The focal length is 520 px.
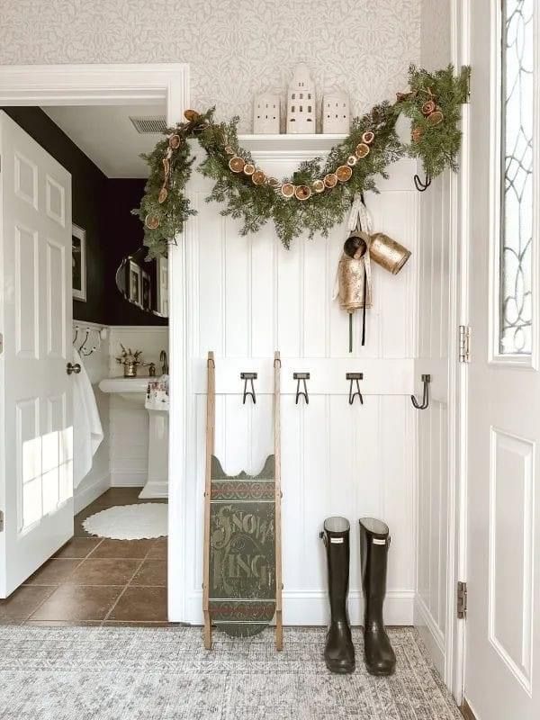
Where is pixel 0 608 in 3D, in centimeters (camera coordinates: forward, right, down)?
(223, -115, 106)

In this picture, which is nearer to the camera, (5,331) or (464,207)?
(464,207)

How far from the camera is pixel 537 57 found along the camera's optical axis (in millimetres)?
1143

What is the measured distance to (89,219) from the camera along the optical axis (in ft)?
13.1

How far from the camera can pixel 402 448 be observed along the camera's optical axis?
2.06 meters

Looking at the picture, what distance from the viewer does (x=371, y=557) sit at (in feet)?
6.12

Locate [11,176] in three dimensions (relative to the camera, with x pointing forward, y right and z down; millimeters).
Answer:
(2361, -1166, -826)

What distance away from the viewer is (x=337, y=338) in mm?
2049

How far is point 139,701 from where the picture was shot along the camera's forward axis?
1613 mm

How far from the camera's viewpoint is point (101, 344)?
4.17 metres

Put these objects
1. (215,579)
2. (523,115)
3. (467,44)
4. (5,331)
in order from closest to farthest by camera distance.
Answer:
1. (523,115)
2. (467,44)
3. (215,579)
4. (5,331)

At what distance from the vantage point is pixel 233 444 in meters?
2.06

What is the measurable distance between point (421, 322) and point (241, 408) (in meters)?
0.76

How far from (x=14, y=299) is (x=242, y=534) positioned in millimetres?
1479

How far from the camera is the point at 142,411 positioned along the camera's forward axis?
4266 millimetres

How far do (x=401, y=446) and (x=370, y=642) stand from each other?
2.30ft

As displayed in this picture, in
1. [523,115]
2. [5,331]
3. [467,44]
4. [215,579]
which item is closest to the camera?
[523,115]

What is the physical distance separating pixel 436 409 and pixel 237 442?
0.77 meters

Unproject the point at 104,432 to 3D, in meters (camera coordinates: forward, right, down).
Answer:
(4.19, -1.32, 0.58)

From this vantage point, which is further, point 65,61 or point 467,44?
point 65,61

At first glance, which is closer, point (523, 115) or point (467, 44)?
point (523, 115)

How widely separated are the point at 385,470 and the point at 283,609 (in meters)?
0.67

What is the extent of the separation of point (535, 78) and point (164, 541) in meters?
2.76
